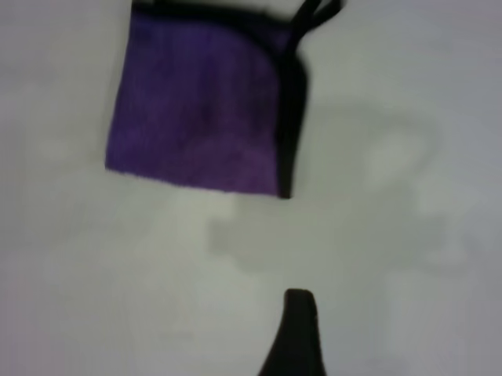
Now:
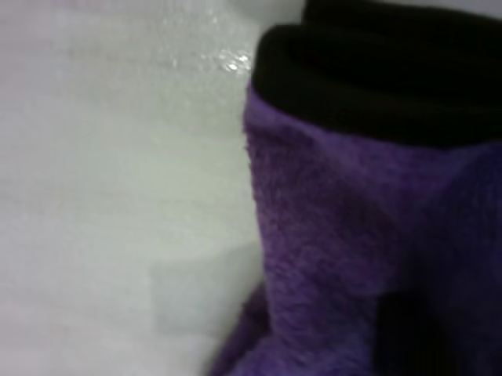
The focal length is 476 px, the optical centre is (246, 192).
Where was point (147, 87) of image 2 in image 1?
[91, 32]
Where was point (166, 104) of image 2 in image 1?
[99, 38]
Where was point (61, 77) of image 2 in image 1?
[61, 33]
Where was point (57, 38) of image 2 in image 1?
[60, 19]
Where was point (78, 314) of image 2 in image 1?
[72, 135]
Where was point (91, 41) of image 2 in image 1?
[71, 19]
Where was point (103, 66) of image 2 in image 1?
[76, 27]
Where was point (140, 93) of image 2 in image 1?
[89, 35]
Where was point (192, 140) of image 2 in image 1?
[110, 52]
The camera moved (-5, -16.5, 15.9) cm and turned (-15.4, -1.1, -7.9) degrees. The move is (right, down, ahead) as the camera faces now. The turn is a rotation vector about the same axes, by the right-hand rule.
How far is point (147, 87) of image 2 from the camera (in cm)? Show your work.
Same point in image 1: (91, 32)
Lens distortion: small
Corrected for the turn = (91, 32) rotated by (15.4, 1.1, 7.9) degrees = (115, -150)
Shift in y = -150 − 87 = -237 px
Pixels from centre = -150 − 192 = -342 px
Depth = (focal length × move down − pixels from centre × move ahead) ÷ shift = (476 × (-16.5) − (-342) × 15.9) ÷ (-237) = (-7854 − (-5437.8)) ÷ (-237) = -2416.2 ÷ (-237) = 10.2 cm
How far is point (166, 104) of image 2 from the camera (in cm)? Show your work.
Same point in image 1: (99, 38)
Lens distortion: small
Corrected for the turn = (99, 38) rotated by (15.4, 1.1, 7.9) degrees = (124, -141)
Shift in y = -141 − 104 = -245 px
Pixels from centre = -141 − 192 = -333 px
Depth = (focal length × move down − pixels from centre × move ahead) ÷ shift = (476 × (-16.5) − (-333) × 15.9) ÷ (-245) = (-7854 − (-5294.7)) ÷ (-245) = -2559.3 ÷ (-245) = 10.4 cm
